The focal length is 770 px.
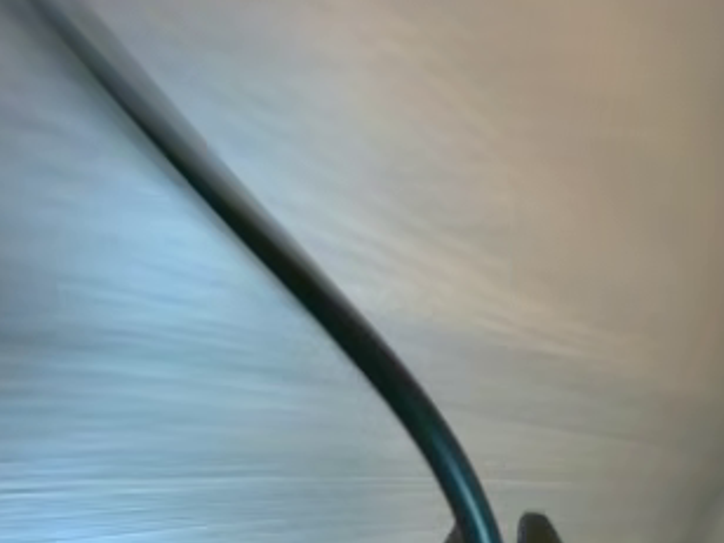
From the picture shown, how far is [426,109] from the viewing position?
0.490 feet

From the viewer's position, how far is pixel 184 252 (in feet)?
0.387

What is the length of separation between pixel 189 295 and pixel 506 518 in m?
0.175

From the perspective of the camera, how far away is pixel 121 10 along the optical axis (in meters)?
0.099

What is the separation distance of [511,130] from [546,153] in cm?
2.2

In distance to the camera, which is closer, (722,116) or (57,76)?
(57,76)

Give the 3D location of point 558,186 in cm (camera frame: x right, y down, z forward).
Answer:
(5.4, -2.3, 20.5)

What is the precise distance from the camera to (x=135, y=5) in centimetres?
10.0

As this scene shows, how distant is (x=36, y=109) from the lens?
0.095m

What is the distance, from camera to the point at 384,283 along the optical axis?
158 millimetres

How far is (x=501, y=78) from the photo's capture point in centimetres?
16.6

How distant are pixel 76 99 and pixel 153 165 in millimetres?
14

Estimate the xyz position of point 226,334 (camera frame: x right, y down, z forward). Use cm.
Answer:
(-2.1, 1.0, 13.0)

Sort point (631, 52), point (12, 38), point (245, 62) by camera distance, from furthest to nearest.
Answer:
point (631, 52)
point (245, 62)
point (12, 38)

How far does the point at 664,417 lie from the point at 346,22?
34.2 centimetres

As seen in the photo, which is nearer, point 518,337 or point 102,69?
point 102,69

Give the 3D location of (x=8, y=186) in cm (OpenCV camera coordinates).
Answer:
(-3.9, -1.0, 9.6)

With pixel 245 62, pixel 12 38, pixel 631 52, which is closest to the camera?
pixel 12 38

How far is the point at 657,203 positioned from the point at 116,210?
222 mm

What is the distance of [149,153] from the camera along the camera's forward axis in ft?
0.355

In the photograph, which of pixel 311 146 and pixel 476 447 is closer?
pixel 311 146

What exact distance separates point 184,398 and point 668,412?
13.74 inches

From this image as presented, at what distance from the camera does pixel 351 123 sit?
0.442 ft
